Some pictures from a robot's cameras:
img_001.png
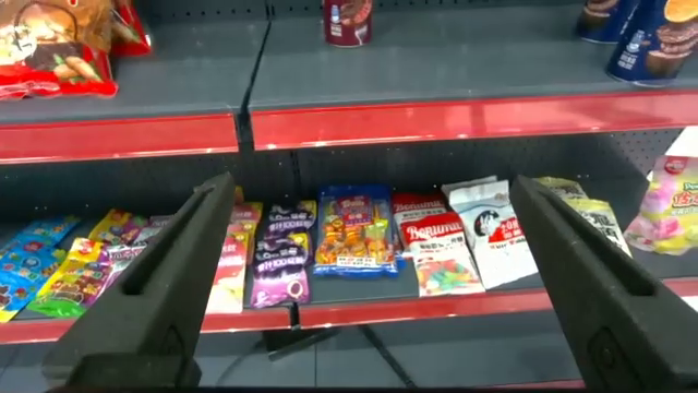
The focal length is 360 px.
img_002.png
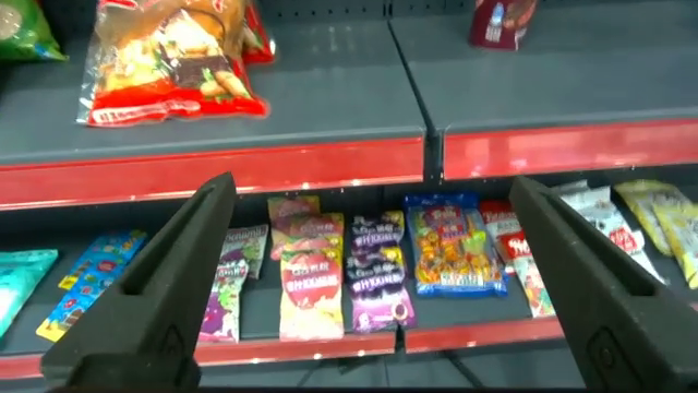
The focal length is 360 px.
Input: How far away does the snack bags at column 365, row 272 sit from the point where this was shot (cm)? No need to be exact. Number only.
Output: 67
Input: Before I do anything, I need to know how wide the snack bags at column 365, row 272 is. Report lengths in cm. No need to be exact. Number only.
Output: 11
